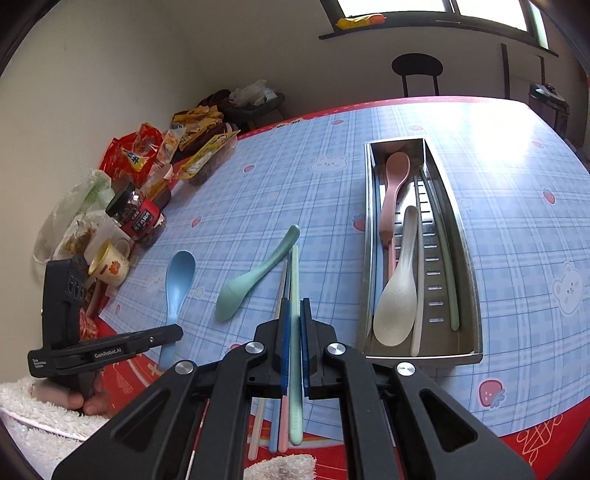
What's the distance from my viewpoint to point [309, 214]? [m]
0.306 m
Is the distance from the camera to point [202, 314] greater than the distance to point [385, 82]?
no
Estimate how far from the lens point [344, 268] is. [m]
0.237 m
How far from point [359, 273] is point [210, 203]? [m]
0.345 m
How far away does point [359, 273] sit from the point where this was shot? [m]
0.226 m
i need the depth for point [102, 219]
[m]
0.486 m
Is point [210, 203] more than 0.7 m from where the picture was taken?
no
